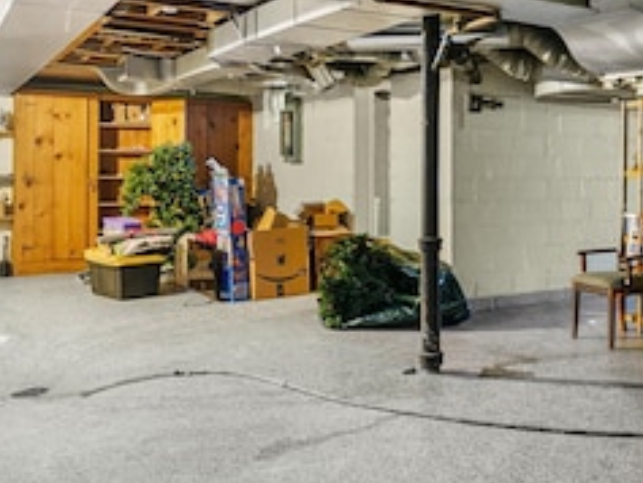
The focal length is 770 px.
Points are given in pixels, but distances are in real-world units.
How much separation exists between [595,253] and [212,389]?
10.5 ft

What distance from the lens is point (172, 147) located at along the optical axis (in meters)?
9.04

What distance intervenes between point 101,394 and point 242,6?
8.94ft

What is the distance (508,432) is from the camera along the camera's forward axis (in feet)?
12.2

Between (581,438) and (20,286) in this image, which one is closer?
(581,438)

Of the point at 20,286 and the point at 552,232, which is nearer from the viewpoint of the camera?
the point at 552,232

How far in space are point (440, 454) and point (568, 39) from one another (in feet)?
8.33

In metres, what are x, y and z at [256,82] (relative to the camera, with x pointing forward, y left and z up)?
(9.10, 0.68, 1.85)

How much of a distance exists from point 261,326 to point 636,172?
3792 mm

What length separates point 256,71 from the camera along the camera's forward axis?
738cm

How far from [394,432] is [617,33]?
2.48m

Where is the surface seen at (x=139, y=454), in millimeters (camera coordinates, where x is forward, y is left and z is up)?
(3807, 745, -918)

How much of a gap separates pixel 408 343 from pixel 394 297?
0.72m

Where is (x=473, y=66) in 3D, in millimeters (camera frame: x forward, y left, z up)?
(6357, -1301, 1496)

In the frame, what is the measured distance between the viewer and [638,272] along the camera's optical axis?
5463 millimetres

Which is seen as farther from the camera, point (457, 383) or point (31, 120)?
point (31, 120)

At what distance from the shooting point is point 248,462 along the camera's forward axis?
142 inches

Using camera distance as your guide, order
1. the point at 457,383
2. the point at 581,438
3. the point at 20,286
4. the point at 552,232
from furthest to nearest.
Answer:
the point at 20,286 → the point at 552,232 → the point at 457,383 → the point at 581,438

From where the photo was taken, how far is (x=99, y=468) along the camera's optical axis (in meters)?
3.68

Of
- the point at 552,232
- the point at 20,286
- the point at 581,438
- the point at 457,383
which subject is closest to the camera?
the point at 581,438

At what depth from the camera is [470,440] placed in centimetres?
365

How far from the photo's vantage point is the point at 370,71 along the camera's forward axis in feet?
23.6

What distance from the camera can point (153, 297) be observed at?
26.9 ft
